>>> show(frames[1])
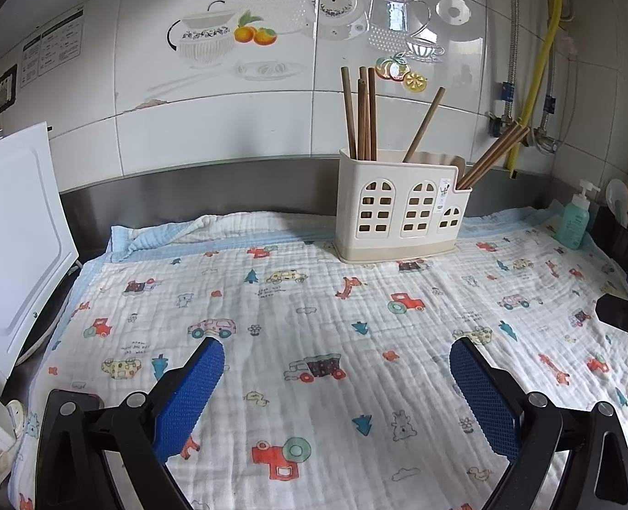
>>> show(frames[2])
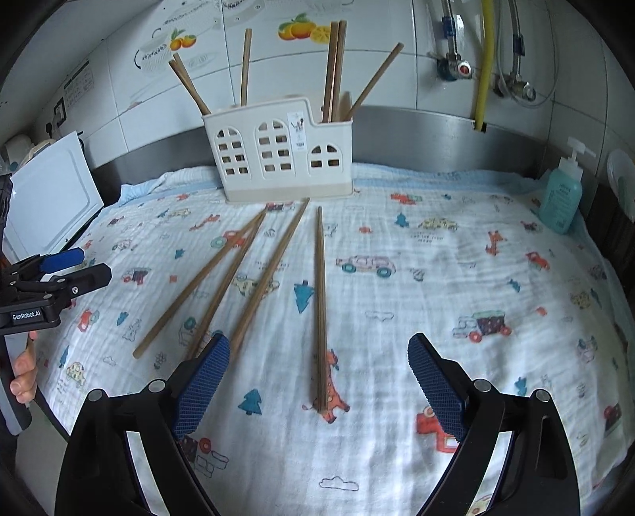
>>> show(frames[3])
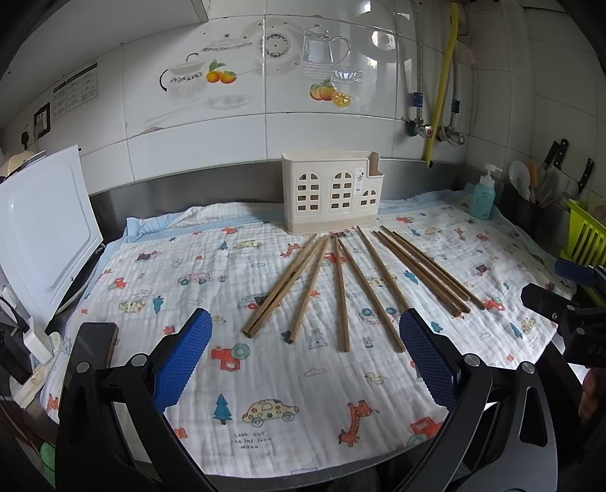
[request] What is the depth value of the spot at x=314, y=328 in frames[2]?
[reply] 18.1 cm
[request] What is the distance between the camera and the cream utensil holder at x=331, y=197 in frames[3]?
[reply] 41.1 cm
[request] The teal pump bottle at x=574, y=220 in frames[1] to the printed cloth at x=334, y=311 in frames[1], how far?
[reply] 56.6 cm
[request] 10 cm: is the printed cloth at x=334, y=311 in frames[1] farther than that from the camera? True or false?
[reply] true
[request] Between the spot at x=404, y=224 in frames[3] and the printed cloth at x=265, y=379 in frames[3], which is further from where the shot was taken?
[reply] the spot at x=404, y=224 in frames[3]
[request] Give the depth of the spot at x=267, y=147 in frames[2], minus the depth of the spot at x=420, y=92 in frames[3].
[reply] -17.1 cm
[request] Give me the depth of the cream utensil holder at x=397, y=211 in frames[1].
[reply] 34.4 cm
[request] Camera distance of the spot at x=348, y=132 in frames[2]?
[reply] 26.0 cm
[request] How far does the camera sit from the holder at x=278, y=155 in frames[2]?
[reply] 28.2 cm
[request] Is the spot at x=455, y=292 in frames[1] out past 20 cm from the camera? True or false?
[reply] true
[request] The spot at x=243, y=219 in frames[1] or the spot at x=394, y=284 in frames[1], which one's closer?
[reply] the spot at x=394, y=284 in frames[1]
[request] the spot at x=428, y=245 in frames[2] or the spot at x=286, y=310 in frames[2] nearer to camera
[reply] the spot at x=286, y=310 in frames[2]
